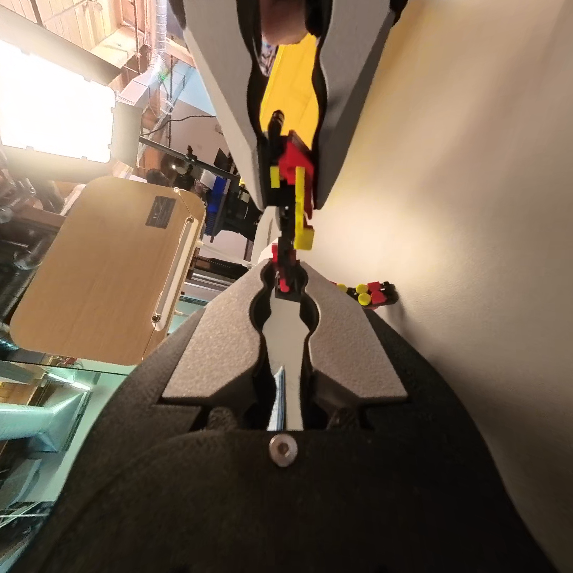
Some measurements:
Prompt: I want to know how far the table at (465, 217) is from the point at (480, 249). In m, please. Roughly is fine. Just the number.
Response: 0.02

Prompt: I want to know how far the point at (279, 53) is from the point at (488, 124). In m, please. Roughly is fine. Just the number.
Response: 0.27

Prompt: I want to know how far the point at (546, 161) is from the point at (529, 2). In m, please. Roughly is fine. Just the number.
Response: 0.10

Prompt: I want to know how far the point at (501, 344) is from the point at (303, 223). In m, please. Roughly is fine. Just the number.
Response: 0.09

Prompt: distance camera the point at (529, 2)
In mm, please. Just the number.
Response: 127

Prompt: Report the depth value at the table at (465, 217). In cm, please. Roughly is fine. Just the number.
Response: 13

